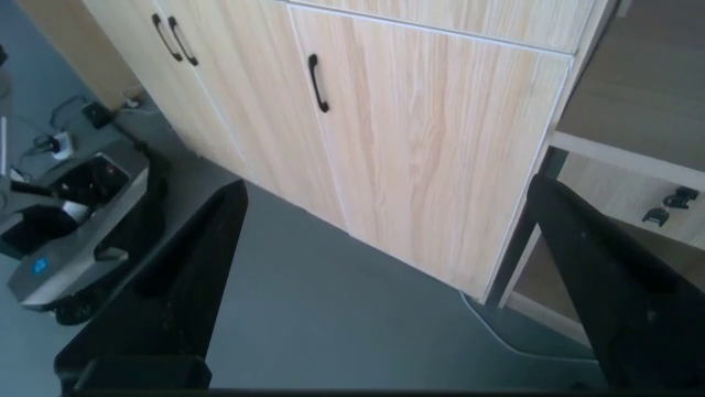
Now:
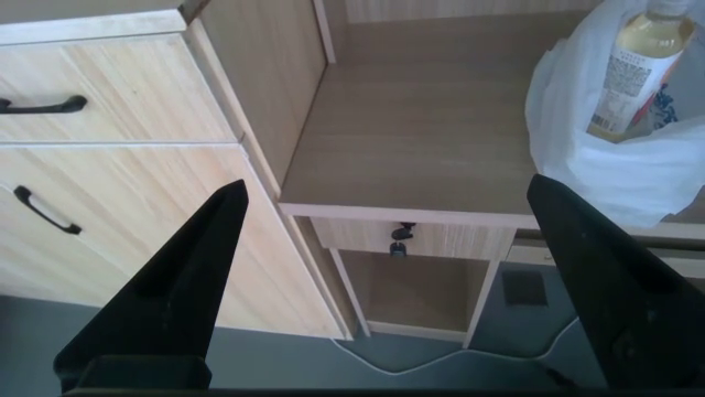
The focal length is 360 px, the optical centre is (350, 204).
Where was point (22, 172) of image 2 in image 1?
[328, 41]
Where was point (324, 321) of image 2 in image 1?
[479, 273]
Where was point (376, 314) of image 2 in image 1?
[525, 289]
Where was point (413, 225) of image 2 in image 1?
[694, 196]
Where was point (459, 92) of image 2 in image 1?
out of view
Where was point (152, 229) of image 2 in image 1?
[393, 126]
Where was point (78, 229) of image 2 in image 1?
[327, 108]
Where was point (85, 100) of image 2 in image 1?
out of view
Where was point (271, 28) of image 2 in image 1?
out of view
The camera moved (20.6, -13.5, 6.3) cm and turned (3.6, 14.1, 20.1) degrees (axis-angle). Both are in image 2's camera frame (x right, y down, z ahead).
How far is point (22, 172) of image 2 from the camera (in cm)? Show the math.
In image 1: (328, 41)
Lens distortion: small
Corrected for the turn = (328, 41) rotated by (-3.6, -14.1, -20.1) degrees = (185, 91)
Disparity in x = 185 - 22 = 163 px
Pixels from centre = 185 - 350 = -165 px
Depth = (focal length * move right - pixels from centre * move ahead) / disparity = (360 * 20.6 - (-165) * 6.3) / 163 = (7416 - (-1039.5)) / 163 = 8455.5 / 163 = 51.9 cm
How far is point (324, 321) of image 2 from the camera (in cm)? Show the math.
In image 1: (479, 273)
Lens distortion: small
Corrected for the turn = (479, 273) rotated by (-3.6, -14.1, -20.1) degrees = (406, 260)
Disparity in x = 406 - 324 = 82 px
Pixels from centre = 406 - 350 = 56 px
Depth = (focal length * move right - pixels from centre * move ahead) / disparity = (360 * 20.6 - 56 * 6.3) / 82 = (7416 - 352.8) / 82 = 7063.2 / 82 = 86.1 cm
